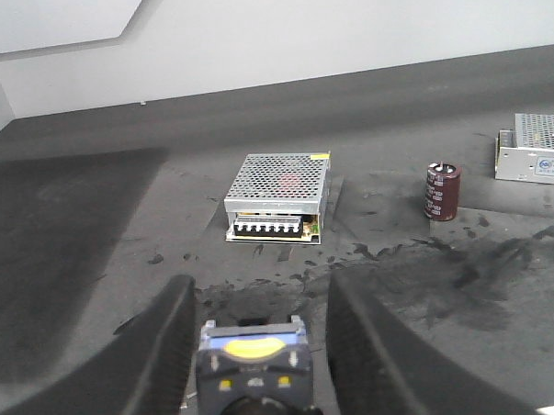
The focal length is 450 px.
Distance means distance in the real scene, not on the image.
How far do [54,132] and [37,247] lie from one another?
37.9 centimetres

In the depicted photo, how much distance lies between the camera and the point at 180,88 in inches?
35.25

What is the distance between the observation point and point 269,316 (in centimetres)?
37.2

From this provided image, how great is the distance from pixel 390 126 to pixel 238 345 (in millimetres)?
603

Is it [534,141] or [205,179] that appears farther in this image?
[205,179]

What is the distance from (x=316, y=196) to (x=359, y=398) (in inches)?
14.00

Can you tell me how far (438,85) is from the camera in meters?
0.783

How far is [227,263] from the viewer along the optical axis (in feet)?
1.428

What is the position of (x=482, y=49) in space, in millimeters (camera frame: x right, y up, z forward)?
(408, 316, 911)

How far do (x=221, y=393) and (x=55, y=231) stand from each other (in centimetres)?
48.4

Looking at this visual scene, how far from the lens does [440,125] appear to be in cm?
64.9

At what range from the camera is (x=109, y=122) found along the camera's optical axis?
817 mm

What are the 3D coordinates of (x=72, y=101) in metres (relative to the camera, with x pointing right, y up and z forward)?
(-0.407, 0.211, 0.888)

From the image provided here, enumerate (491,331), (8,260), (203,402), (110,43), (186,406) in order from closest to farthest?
1. (203,402)
2. (186,406)
3. (491,331)
4. (8,260)
5. (110,43)

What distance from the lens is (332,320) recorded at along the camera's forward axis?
11.4 cm

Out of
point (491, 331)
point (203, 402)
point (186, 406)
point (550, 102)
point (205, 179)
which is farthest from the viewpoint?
point (550, 102)

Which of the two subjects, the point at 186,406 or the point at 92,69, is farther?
the point at 92,69

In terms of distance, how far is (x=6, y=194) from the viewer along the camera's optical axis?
2.012 ft

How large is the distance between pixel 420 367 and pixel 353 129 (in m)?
0.616

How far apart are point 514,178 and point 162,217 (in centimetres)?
39.2

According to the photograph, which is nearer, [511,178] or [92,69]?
[511,178]

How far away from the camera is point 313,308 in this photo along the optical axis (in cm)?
37.4

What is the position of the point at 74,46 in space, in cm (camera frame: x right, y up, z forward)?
(-37.5, 29.9, 82.6)
